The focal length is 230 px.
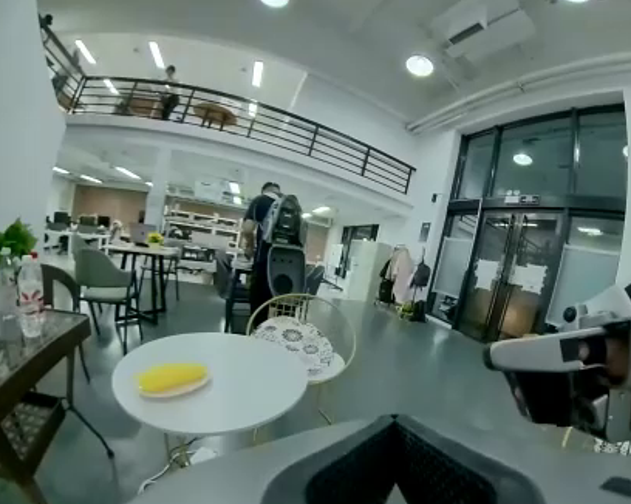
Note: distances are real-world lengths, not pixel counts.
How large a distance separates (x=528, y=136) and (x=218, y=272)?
533.1 cm

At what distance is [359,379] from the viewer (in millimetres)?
1890

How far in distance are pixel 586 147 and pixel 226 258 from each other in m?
5.211

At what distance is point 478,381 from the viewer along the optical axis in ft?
6.040

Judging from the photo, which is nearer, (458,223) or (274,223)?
(274,223)

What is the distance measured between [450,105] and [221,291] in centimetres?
517.6

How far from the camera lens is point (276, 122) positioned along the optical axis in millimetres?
4782

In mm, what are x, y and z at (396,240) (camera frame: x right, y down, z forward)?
(1973, -334, 5607)

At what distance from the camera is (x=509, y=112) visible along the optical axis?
309.8 centimetres

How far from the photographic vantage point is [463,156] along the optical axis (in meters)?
4.519

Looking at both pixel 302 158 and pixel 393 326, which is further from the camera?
pixel 302 158

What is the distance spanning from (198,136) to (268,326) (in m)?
4.262

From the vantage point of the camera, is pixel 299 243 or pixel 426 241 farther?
pixel 426 241

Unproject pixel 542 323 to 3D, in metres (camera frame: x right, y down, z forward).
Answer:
(3.309, 0.953, 2.283)

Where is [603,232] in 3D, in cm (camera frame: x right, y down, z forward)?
(381.3, -54.8, 169.8)

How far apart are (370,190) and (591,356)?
5.353 meters

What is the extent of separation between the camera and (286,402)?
0.465 meters

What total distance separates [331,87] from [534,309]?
594.7cm

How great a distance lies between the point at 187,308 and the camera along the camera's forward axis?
304.5 centimetres

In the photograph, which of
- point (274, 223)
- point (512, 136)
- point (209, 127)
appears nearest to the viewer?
point (274, 223)

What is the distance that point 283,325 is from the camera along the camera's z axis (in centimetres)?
122.9

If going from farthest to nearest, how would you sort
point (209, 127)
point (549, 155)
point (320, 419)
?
point (209, 127) > point (549, 155) > point (320, 419)

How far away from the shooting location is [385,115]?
5.231 m
